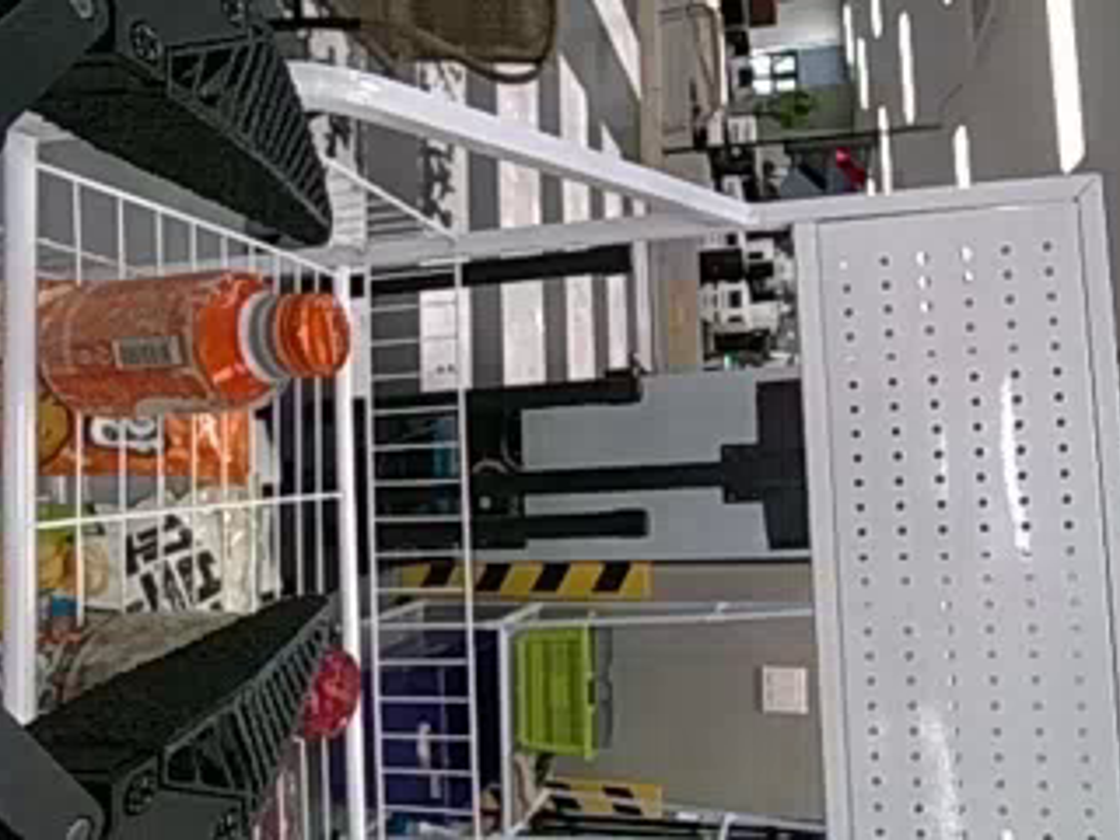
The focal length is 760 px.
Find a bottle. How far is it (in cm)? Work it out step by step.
Location: (159, 344)
Edge pixels: (190, 274), (197, 411)
Size in the image = sqrt((197 - 190)^2 + (411 - 274)^2) = 137 px
Actual size: about 6.0 cm
Distance from the camera = focal length * actual size / size in the image = 760 * 6.0 / 137 = 33.3 cm
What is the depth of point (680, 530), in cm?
222.1
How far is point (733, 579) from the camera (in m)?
2.16
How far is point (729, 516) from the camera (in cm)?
219.4
